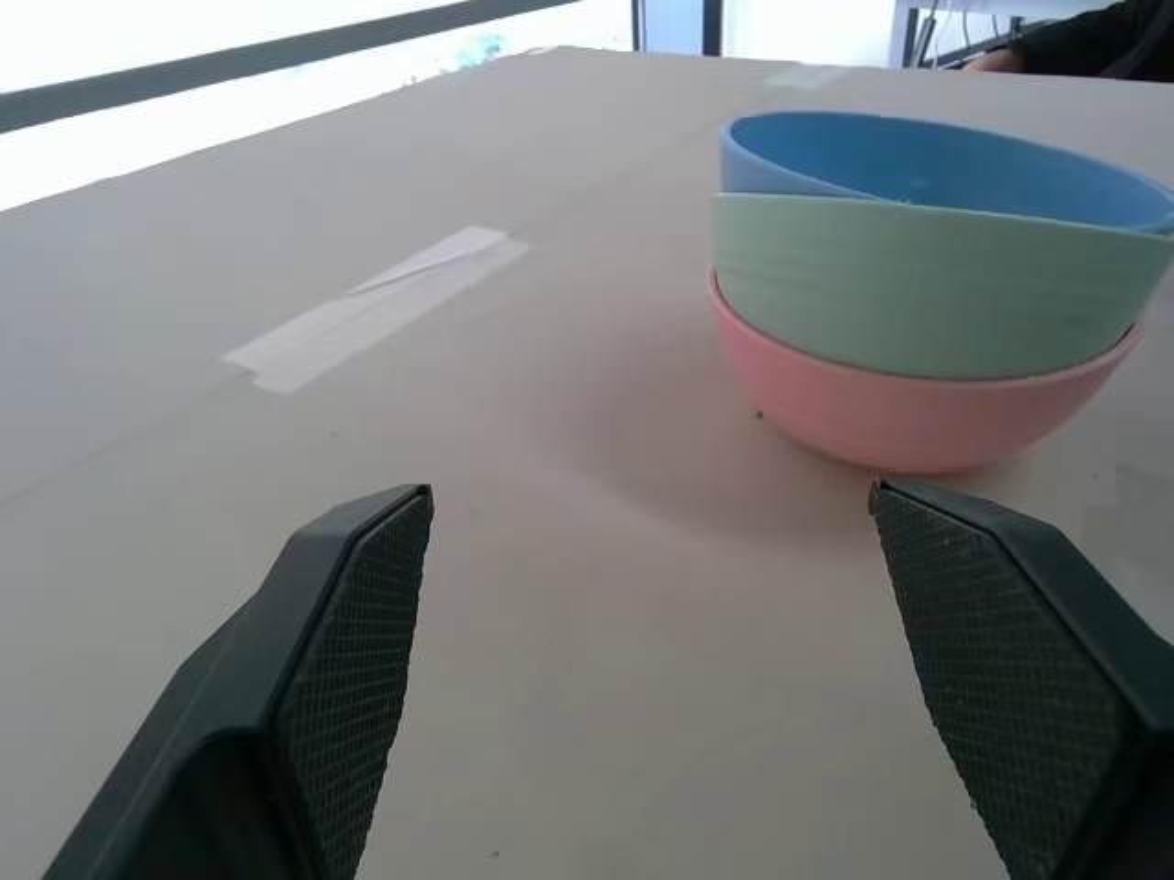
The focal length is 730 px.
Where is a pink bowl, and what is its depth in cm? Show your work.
Position in the image: (874, 420)
Edge pixels: (730, 361), (1081, 406)
Apparent span = √((1081 − 730)² + (406 − 361)²) = 354 px
True span ≈ 10.8 cm
Distance = focal length × true span / apparent span = 730 × 10.8 / 354 = 22.3 cm
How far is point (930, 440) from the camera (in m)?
0.22
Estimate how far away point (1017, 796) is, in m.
0.07
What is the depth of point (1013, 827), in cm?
7.0
